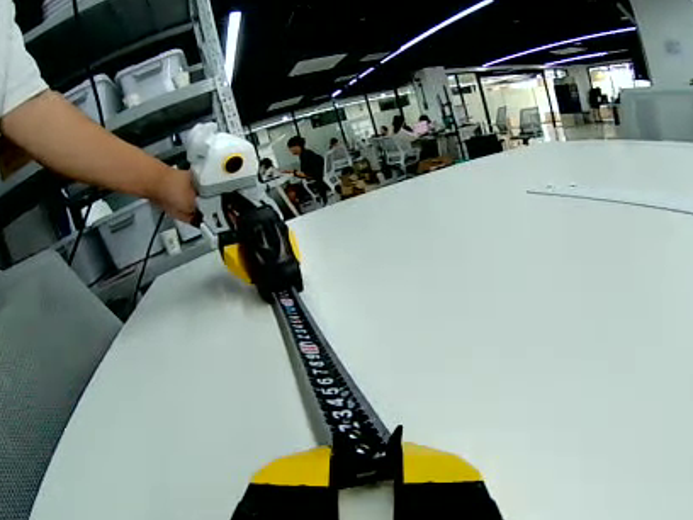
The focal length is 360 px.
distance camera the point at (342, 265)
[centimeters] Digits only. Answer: 37.1
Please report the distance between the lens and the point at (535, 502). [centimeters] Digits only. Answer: 8.5
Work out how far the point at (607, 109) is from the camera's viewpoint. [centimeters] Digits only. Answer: 427.7
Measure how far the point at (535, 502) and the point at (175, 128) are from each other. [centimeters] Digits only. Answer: 178.7
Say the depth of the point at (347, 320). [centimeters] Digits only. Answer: 25.3
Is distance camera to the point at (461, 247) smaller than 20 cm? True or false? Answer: false
